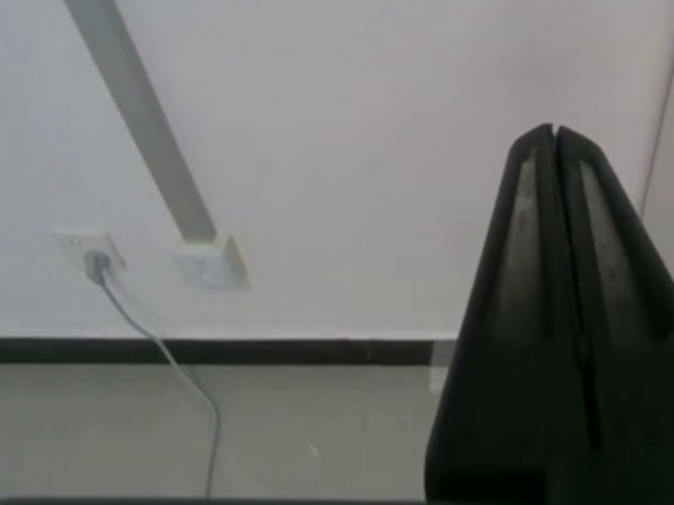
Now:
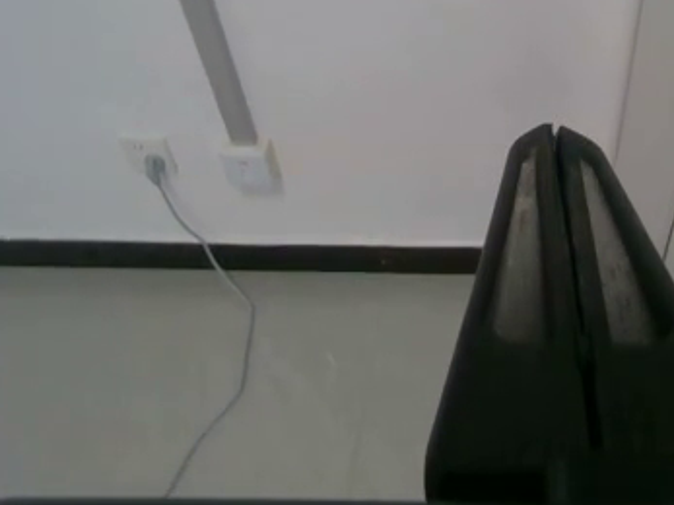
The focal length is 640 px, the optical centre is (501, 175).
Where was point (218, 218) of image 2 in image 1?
[173, 313]
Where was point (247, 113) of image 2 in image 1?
[199, 208]
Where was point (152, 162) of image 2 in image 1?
[93, 258]
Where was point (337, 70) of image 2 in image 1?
[302, 162]
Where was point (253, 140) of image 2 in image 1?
[210, 237]
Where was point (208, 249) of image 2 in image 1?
[163, 345]
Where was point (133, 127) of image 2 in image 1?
[66, 222]
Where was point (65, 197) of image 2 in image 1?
out of view
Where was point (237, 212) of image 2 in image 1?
[197, 308]
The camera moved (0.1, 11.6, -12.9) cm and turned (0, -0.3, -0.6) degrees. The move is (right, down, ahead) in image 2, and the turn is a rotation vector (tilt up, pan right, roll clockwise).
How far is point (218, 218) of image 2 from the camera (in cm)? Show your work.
Match in image 1: (173, 313)
Lens distortion: small
With the camera's turn undone = (173, 313) rotated by (0, 0.3, 0.6) degrees = (176, 309)
Parallax in y = 309 − 218 = 91 px
Pixels from centre = 309 − 175 = 134 px
Depth = (focal length × move down − pixels from centre × move ahead) ÷ parallax = (640 × 11.6 − 134 × (-12.9)) ÷ 91 = (7424 − (-1728.6)) ÷ 91 = 9152.6 ÷ 91 = 100.6 cm
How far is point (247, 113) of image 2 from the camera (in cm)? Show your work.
Match in image 1: (199, 208)
Lens distortion: small
With the camera's turn undone = (199, 208) rotated by (0, 0.3, 0.6) degrees = (203, 205)
Parallax in y = 205 − 113 = 92 px
Pixels from centre = 205 − 175 = 30 px
Depth = (focal length × move down − pixels from centre × move ahead) ÷ parallax = (640 × 11.6 − 30 × (-12.9)) ÷ 92 = (7424 − (-387)) ÷ 92 = 7811 ÷ 92 = 84.9 cm
